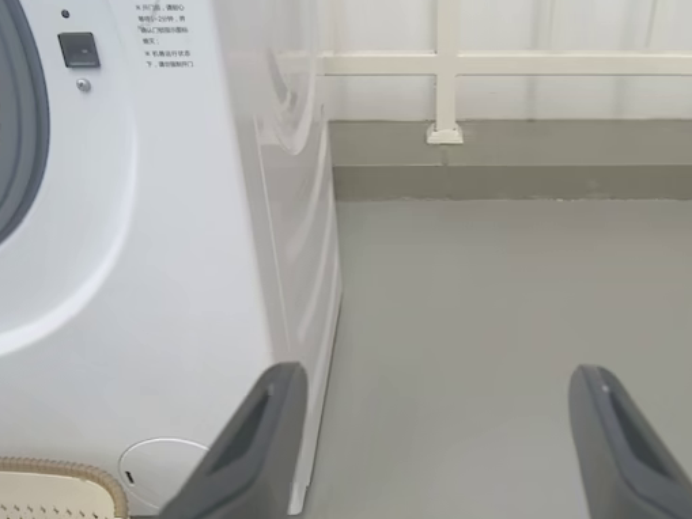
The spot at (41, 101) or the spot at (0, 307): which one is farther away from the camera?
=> the spot at (0, 307)
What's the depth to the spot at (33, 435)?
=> 58.8 centimeters
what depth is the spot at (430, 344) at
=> 84.0 centimeters
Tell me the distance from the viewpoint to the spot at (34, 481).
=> 56.8 centimeters
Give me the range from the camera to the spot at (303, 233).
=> 65.7 centimeters
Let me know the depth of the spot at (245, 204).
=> 45.3 centimeters
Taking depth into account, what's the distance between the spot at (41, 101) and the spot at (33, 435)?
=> 29.2 centimeters
